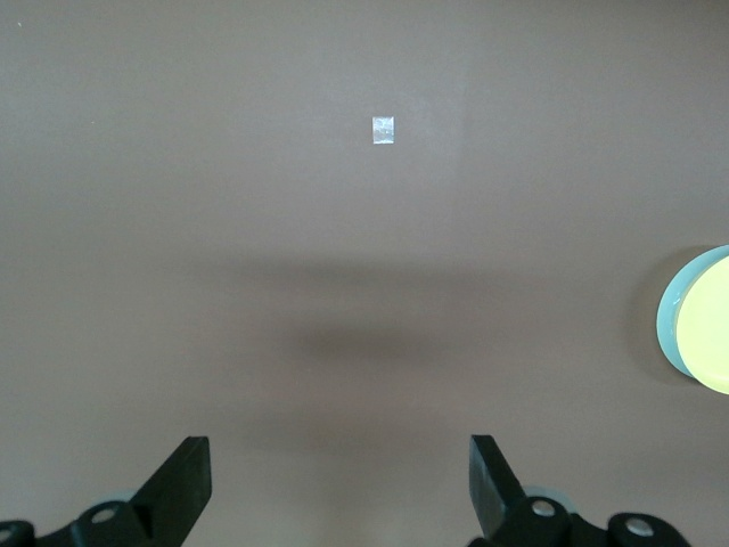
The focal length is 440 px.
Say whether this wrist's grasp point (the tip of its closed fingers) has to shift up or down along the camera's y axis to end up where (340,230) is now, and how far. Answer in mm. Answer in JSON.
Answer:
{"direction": "up", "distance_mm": 120}

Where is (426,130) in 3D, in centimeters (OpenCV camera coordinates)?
(6.8, -17.1, 51.0)

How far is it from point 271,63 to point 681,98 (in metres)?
0.465

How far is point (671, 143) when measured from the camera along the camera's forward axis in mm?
505

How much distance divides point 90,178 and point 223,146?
0.561 ft

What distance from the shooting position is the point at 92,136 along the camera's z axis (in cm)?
52.1

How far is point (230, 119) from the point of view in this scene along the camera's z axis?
51.2 cm

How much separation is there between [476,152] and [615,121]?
16.1cm

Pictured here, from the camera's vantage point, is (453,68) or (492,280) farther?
(492,280)

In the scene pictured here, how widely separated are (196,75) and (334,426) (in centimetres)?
46.7

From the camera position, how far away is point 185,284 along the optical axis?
558mm

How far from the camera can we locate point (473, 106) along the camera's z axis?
502 millimetres

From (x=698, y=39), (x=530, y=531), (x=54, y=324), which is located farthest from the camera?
(x=54, y=324)

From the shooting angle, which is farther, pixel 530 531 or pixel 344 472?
pixel 344 472

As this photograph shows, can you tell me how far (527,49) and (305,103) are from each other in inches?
10.06

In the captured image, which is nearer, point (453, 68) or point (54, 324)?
point (453, 68)

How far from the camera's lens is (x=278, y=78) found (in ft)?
1.642

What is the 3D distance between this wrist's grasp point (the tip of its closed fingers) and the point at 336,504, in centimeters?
52.5

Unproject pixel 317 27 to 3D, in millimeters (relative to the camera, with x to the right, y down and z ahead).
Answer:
(-57, -279, 488)

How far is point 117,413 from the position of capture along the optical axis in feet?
1.974

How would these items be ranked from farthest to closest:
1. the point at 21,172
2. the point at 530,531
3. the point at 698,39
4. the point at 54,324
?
the point at 54,324
the point at 21,172
the point at 698,39
the point at 530,531

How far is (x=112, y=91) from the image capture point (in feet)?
1.668

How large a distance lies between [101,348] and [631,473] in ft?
2.413

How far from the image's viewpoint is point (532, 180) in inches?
20.43

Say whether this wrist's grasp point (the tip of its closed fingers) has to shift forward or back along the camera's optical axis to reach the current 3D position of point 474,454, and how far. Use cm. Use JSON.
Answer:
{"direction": "back", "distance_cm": 2.2}

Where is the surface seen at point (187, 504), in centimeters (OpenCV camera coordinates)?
(-5.4, 6.8, 13.2)

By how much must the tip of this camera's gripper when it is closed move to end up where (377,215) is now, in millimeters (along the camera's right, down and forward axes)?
(22, -137, 368)
